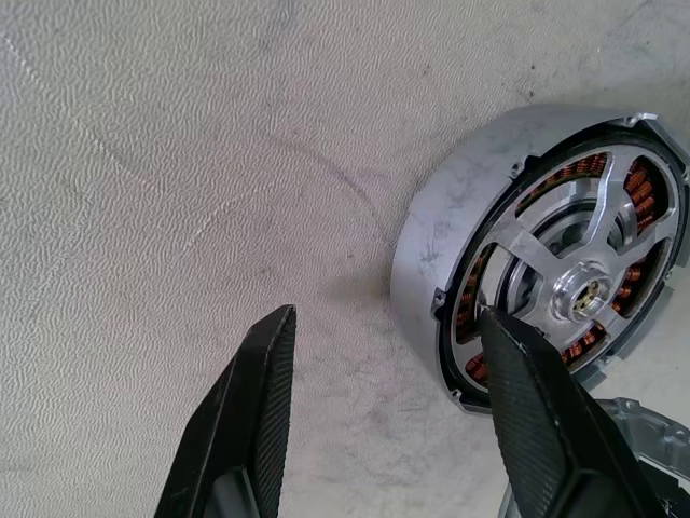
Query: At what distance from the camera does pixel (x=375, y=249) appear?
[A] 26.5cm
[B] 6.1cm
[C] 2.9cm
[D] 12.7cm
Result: D
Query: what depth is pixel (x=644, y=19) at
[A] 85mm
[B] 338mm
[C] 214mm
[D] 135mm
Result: D
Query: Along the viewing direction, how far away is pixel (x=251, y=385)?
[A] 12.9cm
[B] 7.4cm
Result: B
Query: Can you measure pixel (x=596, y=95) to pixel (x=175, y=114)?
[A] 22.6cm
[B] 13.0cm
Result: B
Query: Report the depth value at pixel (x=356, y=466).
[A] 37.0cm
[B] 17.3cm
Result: B
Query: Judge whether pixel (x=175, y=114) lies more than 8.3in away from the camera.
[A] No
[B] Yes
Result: A
